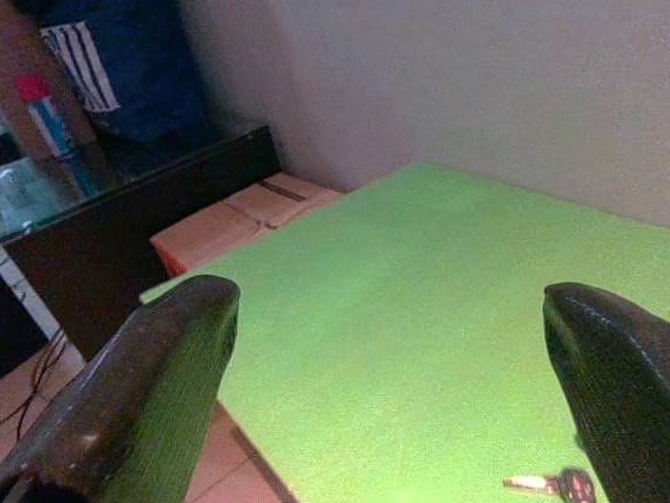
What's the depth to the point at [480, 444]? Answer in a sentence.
Looking through the camera, the point at [480, 444] is about 0.325 m away.

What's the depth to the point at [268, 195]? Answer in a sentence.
Looking through the camera, the point at [268, 195] is about 0.934 m away.

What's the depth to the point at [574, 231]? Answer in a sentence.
Looking through the camera, the point at [574, 231] is about 0.515 m away.

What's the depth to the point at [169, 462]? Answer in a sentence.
Looking through the camera, the point at [169, 462] is about 0.073 m away.

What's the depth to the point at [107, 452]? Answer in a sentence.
Looking through the camera, the point at [107, 452] is about 0.058 m away.

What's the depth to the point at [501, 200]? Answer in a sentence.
Looking through the camera, the point at [501, 200] is about 0.594 m away.

